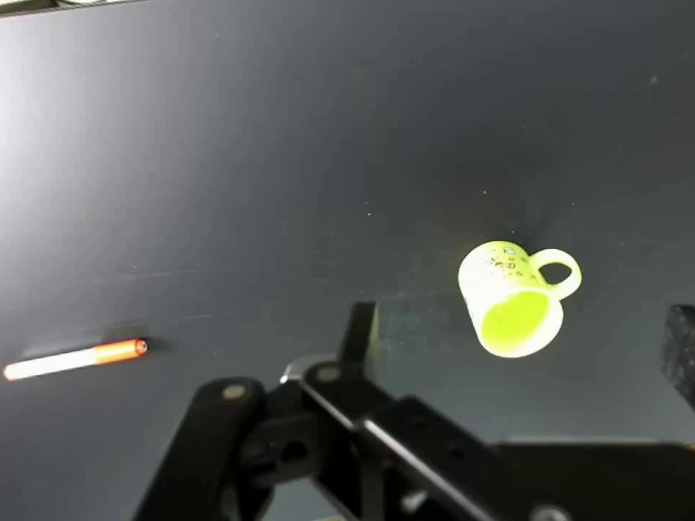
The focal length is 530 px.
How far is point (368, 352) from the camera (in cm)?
12.9
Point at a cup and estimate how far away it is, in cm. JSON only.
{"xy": [498, 279], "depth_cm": 52.0}
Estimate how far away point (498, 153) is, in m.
0.529
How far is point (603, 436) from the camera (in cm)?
79.6
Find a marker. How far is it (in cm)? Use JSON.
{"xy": [74, 360], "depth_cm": 55.7}
